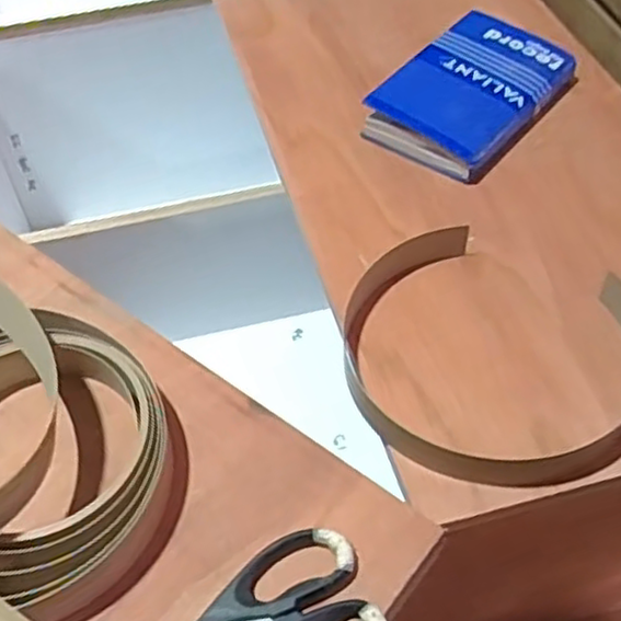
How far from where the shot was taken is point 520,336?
2.160ft

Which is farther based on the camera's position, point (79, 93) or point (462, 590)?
point (79, 93)

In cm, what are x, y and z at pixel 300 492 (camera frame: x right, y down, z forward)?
(-0.7, 12.6, 51.7)

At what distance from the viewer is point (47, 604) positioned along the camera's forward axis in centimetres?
45.9

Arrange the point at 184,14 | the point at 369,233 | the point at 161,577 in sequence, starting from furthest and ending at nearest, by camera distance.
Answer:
the point at 184,14 → the point at 369,233 → the point at 161,577

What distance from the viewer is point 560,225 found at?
2.431 feet

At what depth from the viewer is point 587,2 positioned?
1834 mm

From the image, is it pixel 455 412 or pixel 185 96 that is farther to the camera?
pixel 185 96

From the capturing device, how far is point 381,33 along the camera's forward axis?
39.28 inches

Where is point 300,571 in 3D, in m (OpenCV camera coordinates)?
(-0.006, 0.168, 0.480)

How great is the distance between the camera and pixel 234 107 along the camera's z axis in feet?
3.874

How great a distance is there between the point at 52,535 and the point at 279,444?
16.7cm

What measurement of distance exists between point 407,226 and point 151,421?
34.9cm

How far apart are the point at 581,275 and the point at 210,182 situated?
2.379 feet

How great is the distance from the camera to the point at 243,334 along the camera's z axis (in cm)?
125.3

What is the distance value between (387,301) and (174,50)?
0.659m

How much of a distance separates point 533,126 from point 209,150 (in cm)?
56.7

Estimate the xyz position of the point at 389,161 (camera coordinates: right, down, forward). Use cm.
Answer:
(8.2, -15.6, 80.3)

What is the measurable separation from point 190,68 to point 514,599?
0.861m

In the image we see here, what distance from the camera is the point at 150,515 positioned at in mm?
510

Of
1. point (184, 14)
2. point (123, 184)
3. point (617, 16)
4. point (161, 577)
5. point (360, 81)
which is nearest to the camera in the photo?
point (161, 577)

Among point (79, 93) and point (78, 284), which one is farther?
point (79, 93)

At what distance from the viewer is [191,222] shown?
3.219ft
